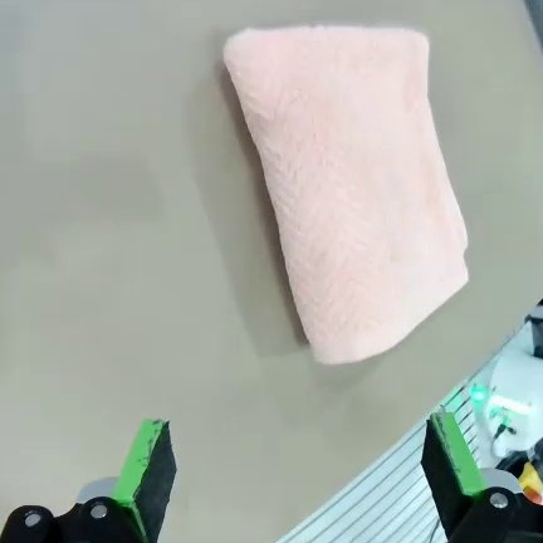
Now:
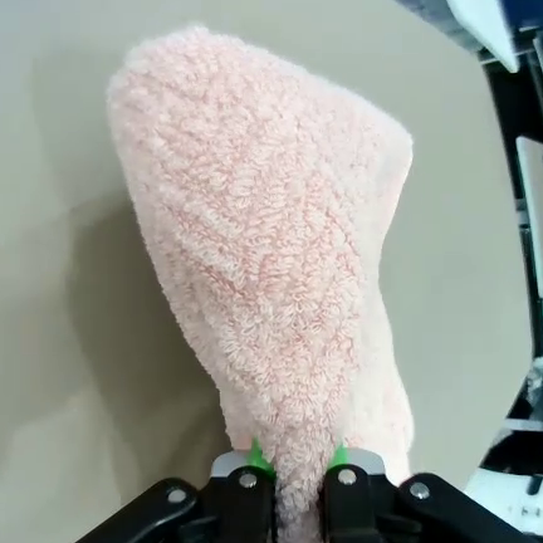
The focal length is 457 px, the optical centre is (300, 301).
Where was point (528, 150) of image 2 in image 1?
out of view
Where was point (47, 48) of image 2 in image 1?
out of view
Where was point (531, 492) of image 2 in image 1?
out of view
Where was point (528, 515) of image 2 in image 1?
out of view
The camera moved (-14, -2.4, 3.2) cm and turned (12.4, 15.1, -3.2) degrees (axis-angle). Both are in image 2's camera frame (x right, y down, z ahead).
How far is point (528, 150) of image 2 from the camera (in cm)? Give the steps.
Match in image 1: out of view, so can't triangulate
Depth: about 155.4 cm
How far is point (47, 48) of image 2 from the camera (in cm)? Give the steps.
Match in image 1: out of view, so can't triangulate
Depth: about 15.8 cm
